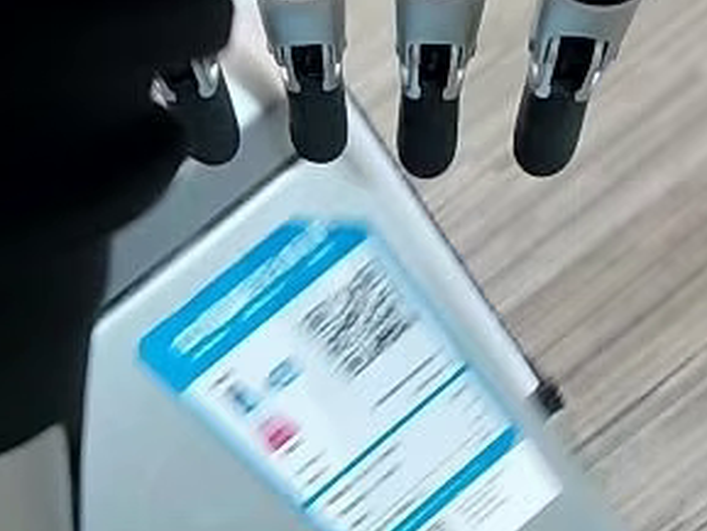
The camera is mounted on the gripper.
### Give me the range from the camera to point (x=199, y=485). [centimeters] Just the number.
20.9

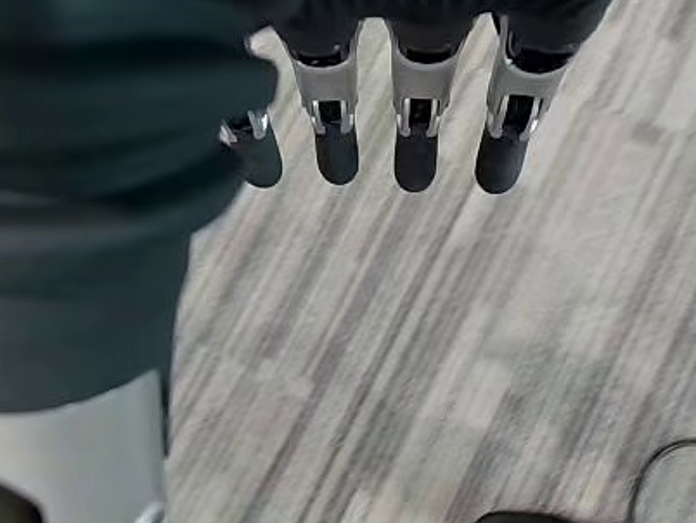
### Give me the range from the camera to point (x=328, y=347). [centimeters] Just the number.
64.1

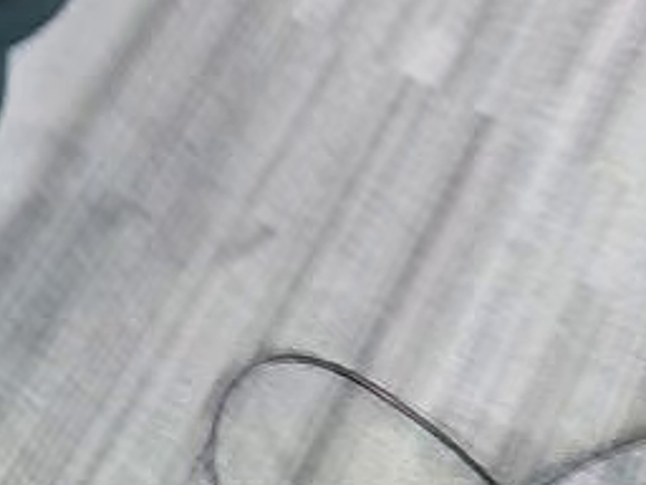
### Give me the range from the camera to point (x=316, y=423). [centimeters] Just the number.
59.6

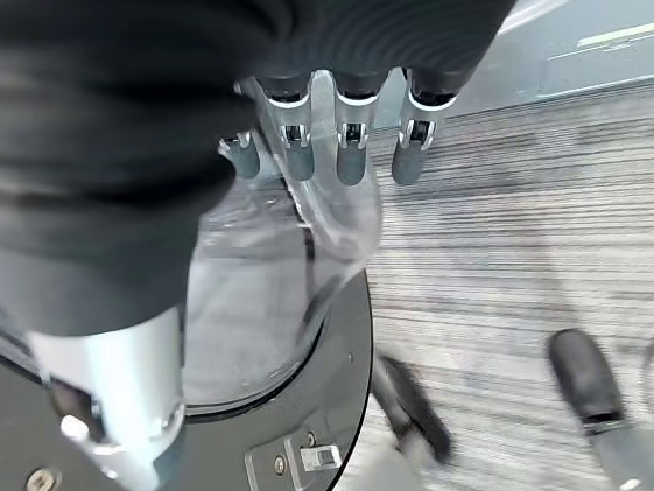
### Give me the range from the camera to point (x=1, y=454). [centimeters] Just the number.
13.0

